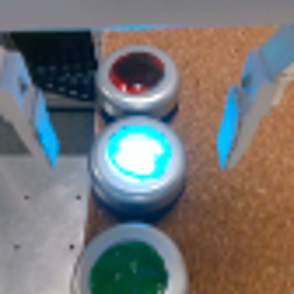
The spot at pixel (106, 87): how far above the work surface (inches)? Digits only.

1.5

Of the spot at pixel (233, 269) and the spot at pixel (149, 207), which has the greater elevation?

spot at pixel (149, 207)

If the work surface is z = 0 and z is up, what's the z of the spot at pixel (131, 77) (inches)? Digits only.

1.7

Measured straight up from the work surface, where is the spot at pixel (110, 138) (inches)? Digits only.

1.7

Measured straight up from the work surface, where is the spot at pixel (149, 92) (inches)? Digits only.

1.5

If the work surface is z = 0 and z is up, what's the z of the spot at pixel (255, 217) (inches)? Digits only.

0.0

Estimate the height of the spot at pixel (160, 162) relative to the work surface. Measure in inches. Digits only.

1.6

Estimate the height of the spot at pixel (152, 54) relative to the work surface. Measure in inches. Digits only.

1.6

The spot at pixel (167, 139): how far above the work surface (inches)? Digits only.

1.6

